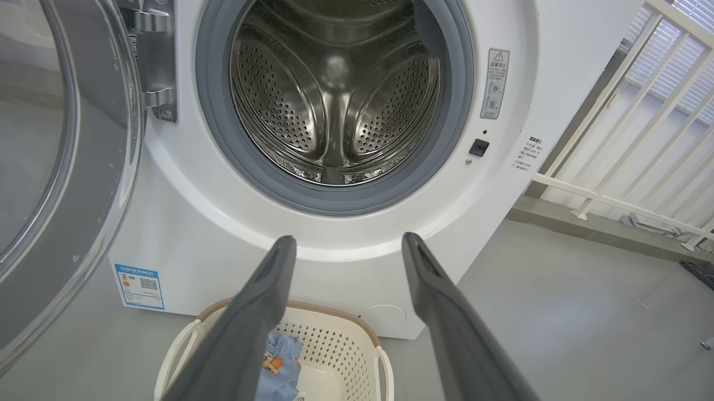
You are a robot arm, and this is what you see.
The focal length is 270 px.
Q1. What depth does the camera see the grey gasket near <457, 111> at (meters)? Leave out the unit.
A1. 0.338

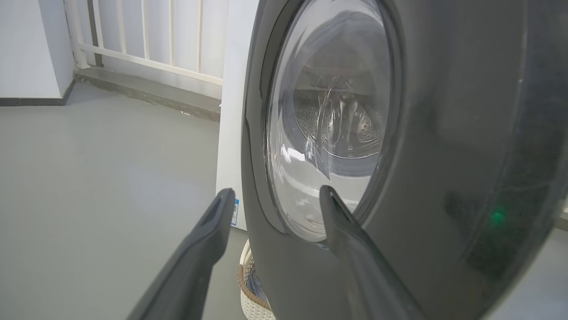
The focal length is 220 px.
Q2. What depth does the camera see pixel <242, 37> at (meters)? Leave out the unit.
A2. 0.415

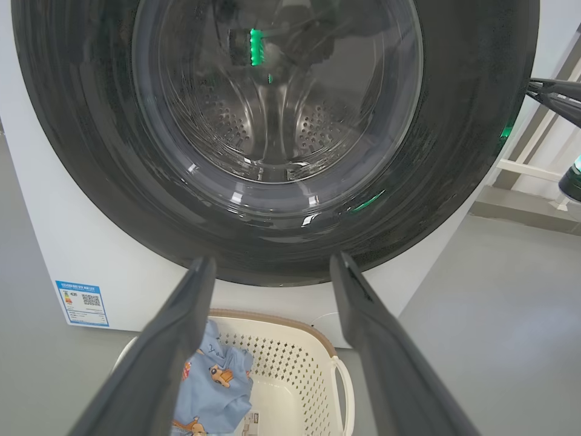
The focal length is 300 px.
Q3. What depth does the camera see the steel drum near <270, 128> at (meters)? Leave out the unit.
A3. 0.368

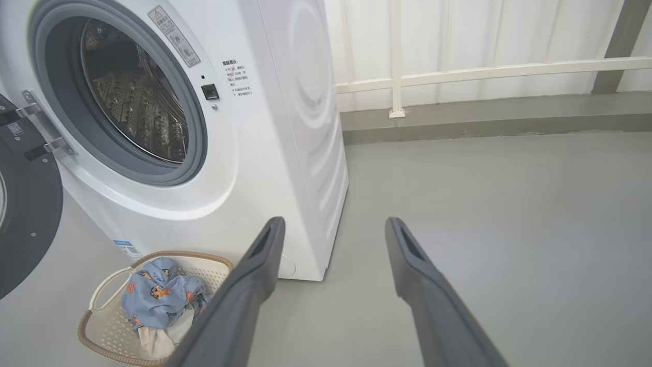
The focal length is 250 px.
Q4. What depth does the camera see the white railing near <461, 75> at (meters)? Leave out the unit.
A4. 0.983

